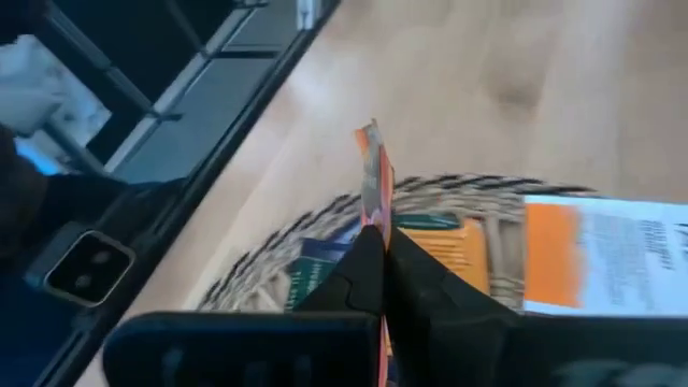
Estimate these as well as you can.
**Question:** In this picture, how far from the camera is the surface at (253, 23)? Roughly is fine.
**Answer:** That's 221 centimetres.

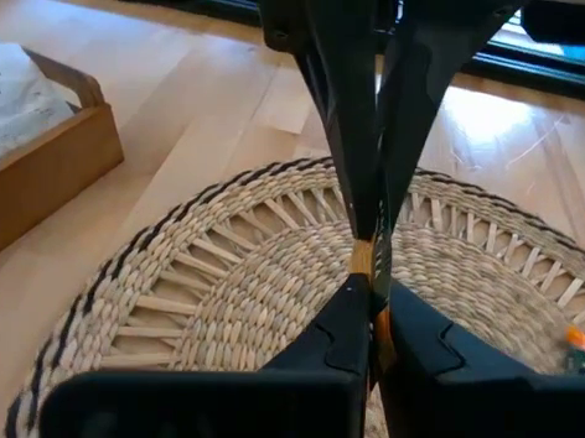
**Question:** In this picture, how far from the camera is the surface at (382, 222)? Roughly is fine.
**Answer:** That's 11 centimetres.

